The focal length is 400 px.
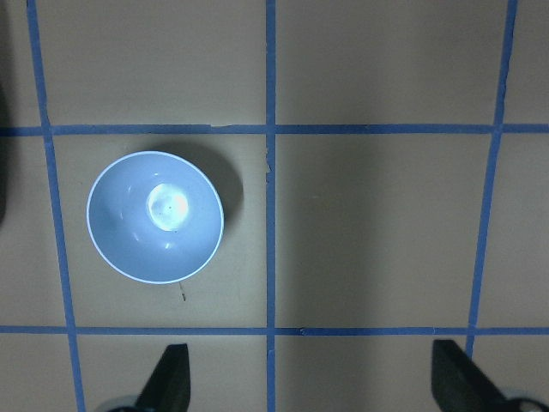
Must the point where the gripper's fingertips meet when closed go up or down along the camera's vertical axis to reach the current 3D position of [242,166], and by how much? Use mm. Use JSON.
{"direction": "up", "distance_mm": 103}

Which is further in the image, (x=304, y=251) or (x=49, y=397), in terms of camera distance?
(x=49, y=397)

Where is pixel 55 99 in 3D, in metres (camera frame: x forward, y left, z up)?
(0.419, 0.234, 0.114)

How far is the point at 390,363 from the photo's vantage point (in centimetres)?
48.6

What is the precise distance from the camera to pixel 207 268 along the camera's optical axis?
0.463 metres

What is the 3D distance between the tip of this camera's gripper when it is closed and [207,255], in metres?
0.261

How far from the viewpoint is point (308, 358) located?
1.593ft

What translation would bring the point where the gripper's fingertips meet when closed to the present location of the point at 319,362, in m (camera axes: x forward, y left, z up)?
(0.326, -0.040, -0.132)

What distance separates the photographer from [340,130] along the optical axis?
42.3 centimetres

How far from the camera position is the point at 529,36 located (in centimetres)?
40.1

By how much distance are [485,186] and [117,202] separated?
398 mm

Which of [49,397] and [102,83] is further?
[49,397]

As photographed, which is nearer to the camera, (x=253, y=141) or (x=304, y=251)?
(x=253, y=141)

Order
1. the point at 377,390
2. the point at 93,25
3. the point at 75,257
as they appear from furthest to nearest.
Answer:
the point at 377,390
the point at 75,257
the point at 93,25

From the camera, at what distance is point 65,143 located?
0.431 meters

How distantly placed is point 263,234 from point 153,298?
0.153 metres

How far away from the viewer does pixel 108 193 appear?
1.337 feet

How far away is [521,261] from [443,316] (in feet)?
0.357

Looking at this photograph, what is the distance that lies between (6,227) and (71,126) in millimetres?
142

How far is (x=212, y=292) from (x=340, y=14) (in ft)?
1.092

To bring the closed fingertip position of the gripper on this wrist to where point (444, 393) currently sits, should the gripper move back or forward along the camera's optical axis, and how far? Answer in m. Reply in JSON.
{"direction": "back", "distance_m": 0.026}

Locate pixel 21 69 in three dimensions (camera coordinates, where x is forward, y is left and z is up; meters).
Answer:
(0.412, 0.266, 0.144)

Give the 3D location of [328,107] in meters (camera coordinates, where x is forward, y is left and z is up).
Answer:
(0.418, -0.055, 0.105)

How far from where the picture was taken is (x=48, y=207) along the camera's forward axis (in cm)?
44.7

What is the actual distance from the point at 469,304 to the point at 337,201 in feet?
0.662

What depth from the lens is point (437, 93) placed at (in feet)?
1.358

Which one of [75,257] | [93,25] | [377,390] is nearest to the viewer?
[93,25]
